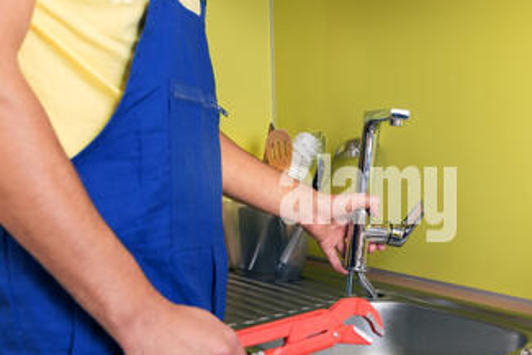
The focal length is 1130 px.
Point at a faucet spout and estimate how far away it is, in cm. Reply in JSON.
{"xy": [360, 216], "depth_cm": 170.1}
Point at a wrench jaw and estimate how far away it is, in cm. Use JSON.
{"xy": [360, 311], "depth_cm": 143.1}
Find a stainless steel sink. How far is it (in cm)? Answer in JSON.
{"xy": [410, 341], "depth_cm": 180.4}
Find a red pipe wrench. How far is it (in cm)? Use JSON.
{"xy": [293, 337], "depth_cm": 133.4}
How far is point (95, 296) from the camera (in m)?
1.144
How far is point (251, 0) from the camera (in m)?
2.220
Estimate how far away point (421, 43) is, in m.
1.899
